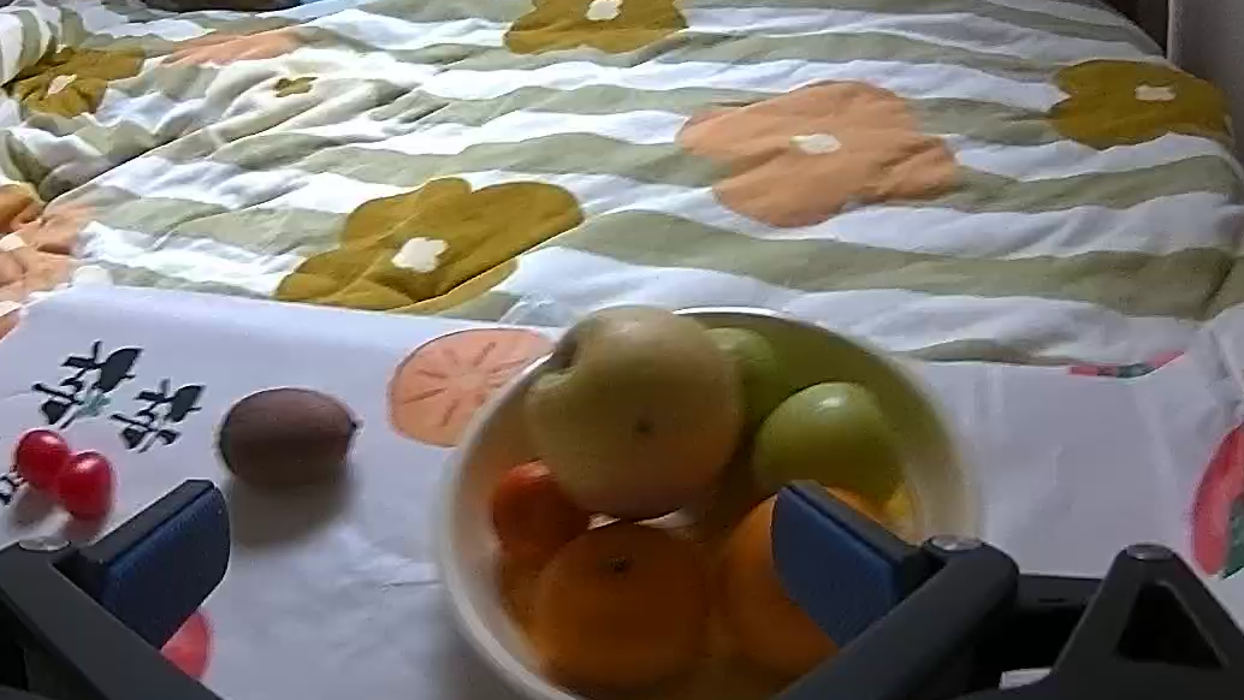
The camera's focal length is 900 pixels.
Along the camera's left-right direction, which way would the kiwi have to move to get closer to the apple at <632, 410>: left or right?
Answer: right
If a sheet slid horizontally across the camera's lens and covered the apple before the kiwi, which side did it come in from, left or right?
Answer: right
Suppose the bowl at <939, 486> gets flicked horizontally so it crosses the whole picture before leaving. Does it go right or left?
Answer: left
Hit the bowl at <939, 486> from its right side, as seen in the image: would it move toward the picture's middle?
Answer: yes
